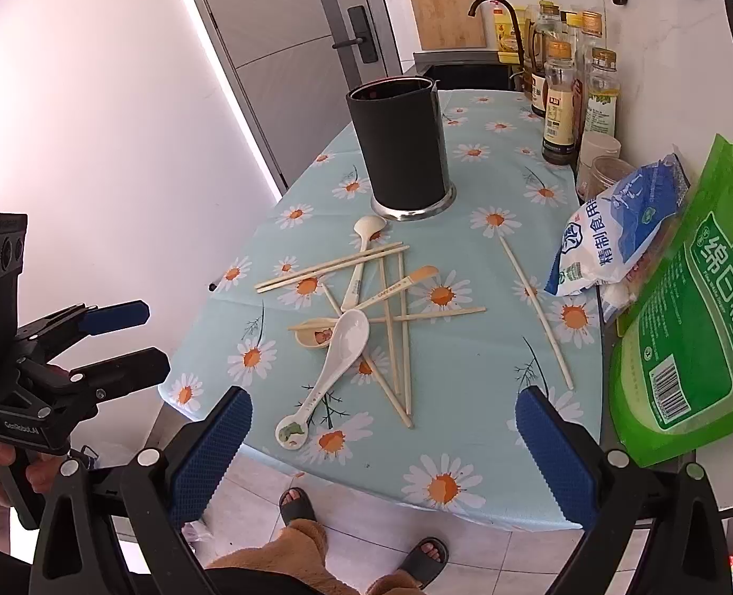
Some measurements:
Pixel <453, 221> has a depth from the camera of 38 centimeters.
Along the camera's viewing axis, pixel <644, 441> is 15 centimeters out.
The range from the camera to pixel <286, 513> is 92 centimeters.
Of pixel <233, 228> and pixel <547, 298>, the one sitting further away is pixel <233, 228>.
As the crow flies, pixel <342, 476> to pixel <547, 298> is 25 centimeters.
